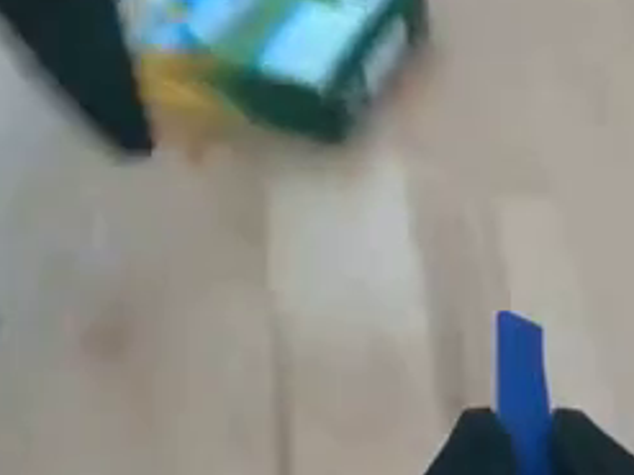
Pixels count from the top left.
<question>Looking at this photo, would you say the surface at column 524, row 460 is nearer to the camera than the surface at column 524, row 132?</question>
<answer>Yes.</answer>
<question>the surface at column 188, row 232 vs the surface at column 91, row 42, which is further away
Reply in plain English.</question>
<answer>That would be the surface at column 188, row 232.</answer>
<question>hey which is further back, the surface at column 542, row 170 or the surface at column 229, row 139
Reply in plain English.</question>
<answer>Probably the surface at column 229, row 139.</answer>
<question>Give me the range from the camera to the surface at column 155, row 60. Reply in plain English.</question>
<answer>Estimated at 32.3 centimeters.</answer>
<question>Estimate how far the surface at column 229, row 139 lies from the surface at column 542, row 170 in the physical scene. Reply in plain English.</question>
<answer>About 11.7 centimeters.</answer>
